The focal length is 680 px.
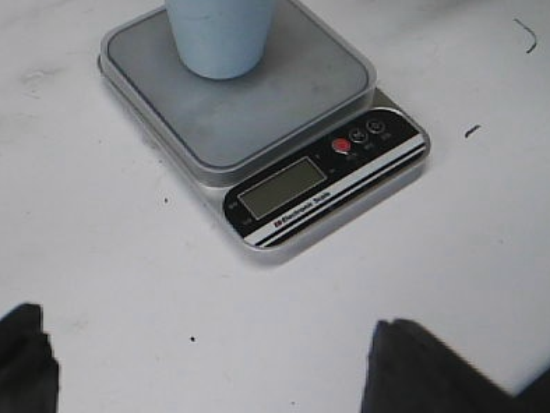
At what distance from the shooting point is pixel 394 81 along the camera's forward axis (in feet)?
1.654

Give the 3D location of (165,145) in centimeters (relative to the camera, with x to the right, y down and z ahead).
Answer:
(-7.0, -3.9, 43.5)

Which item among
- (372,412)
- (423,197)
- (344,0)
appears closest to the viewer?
(372,412)

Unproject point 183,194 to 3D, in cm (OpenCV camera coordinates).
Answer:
(-5.9, -0.8, 43.9)

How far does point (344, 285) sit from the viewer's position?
0.410m

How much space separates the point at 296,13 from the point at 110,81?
0.455 ft

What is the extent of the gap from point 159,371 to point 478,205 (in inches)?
8.85

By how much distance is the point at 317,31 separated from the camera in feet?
1.563

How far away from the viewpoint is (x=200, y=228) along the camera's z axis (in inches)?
16.76

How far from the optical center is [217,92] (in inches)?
17.28

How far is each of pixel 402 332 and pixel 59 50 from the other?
458 mm

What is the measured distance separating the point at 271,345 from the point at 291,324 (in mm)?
17

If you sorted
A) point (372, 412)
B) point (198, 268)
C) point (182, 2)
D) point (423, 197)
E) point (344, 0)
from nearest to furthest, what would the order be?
point (372, 412), point (182, 2), point (198, 268), point (423, 197), point (344, 0)

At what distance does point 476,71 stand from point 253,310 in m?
0.253

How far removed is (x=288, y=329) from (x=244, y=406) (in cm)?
5.1

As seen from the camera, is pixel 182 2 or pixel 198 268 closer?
pixel 182 2

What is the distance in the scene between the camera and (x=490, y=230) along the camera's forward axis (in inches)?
17.21

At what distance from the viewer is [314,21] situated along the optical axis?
0.481 meters

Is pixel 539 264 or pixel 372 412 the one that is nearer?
pixel 372 412

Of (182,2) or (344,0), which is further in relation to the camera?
(344,0)

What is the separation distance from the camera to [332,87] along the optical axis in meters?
0.449

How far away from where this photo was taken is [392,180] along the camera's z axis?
437mm

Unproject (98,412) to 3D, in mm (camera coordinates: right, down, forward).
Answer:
(-94, 109, 359)
